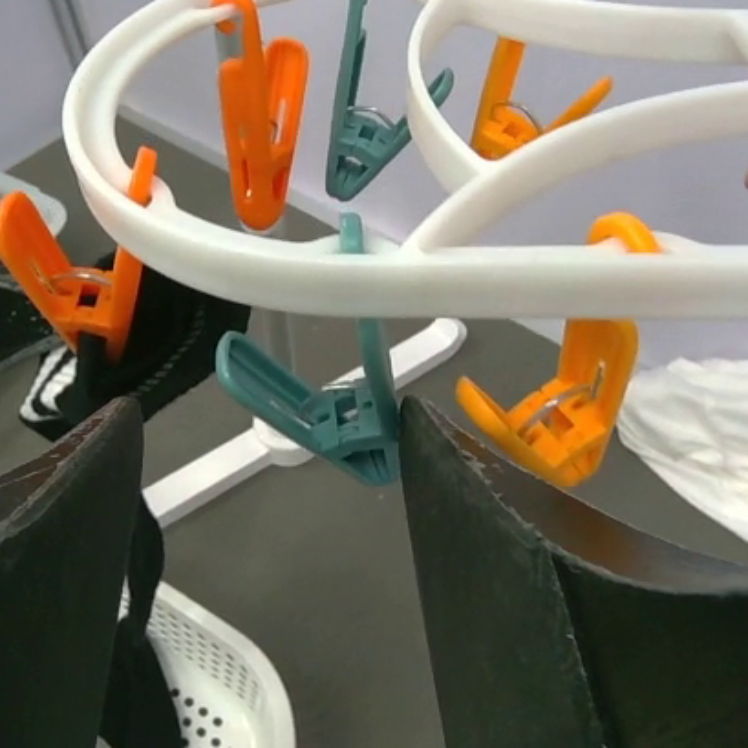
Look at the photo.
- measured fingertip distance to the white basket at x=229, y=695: 16.1 in
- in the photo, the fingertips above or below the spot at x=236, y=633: above
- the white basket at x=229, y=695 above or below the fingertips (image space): below
